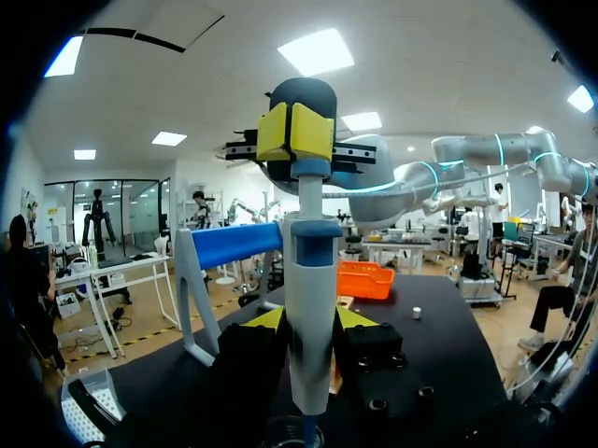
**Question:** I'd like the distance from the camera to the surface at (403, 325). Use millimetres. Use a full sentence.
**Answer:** The z-distance from the camera to the surface at (403, 325) is 433 millimetres.

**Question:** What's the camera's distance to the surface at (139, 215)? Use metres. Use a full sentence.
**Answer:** The distance from the camera to the surface at (139, 215) is 4.01 metres.

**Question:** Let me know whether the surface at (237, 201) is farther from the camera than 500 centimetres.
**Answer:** no

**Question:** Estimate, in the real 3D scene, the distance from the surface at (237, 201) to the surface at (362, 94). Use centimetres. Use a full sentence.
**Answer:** The direct distance between the surface at (237, 201) and the surface at (362, 94) works out to 238 centimetres.

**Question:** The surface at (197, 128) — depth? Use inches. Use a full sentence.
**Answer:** The distance from the camera to the surface at (197, 128) is 105 inches.

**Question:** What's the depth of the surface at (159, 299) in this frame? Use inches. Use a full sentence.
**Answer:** In this image, the depth of the surface at (159, 299) is roughly 64 inches.

